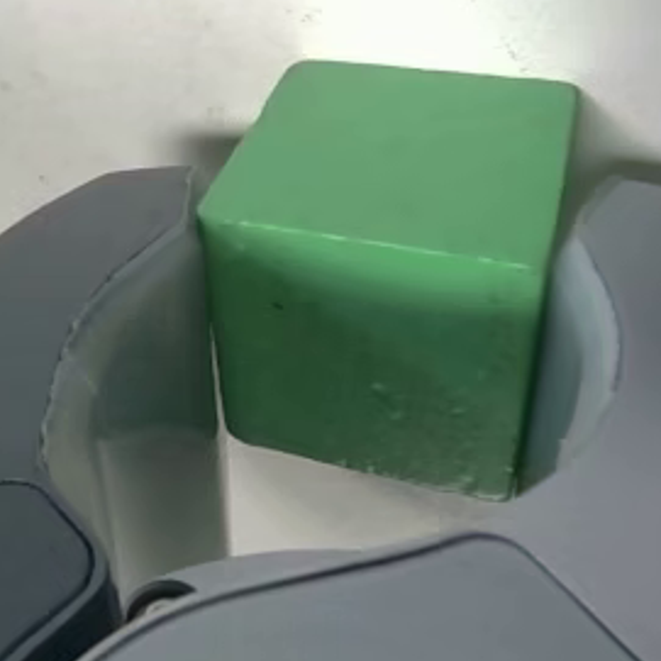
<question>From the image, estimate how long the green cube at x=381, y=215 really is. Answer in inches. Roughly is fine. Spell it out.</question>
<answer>Two inches</answer>
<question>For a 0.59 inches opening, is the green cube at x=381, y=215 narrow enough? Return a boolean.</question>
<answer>False</answer>
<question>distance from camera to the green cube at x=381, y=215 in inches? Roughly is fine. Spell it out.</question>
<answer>Four inches</answer>
